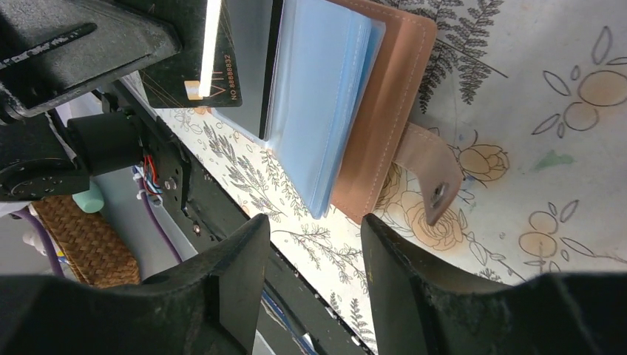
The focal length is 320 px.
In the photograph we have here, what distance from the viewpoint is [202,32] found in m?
0.158

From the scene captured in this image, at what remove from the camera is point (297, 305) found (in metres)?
0.265

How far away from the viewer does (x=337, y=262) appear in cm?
21.4

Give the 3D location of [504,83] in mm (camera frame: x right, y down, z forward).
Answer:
(70, -36, 117)

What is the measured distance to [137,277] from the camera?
613 mm

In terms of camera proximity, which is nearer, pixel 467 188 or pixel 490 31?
pixel 490 31

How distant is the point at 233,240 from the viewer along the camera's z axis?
107 mm

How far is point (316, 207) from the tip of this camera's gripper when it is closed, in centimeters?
1.3

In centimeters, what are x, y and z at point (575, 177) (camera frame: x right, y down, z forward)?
(9.2, -0.1, 11.2)

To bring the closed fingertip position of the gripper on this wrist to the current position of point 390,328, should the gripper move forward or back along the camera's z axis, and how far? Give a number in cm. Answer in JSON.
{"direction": "back", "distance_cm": 5.7}

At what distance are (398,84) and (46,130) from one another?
314 mm

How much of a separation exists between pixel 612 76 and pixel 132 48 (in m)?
0.193

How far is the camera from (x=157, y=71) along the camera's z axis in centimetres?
16.9

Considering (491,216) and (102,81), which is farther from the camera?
(102,81)

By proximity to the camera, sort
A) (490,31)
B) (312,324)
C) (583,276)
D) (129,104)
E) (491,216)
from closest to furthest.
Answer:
(583,276), (490,31), (491,216), (312,324), (129,104)

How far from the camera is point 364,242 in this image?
5.57 inches

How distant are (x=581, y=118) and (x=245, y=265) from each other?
0.397ft

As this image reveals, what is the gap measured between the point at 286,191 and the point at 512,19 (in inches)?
6.33

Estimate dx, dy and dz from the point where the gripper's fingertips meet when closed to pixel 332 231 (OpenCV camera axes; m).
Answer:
(0.011, 0.015, 0.059)

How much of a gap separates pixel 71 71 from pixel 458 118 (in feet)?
0.605

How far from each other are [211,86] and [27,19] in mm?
81

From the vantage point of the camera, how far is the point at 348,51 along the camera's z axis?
0.123 metres

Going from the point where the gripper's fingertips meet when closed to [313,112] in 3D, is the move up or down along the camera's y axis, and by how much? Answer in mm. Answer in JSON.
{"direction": "up", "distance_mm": 51}

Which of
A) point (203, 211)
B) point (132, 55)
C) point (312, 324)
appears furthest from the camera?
point (203, 211)

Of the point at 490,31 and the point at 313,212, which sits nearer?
the point at 490,31

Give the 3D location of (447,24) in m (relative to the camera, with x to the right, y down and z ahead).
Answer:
(0.051, -0.061, 0.124)

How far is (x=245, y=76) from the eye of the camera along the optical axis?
0.661 ft
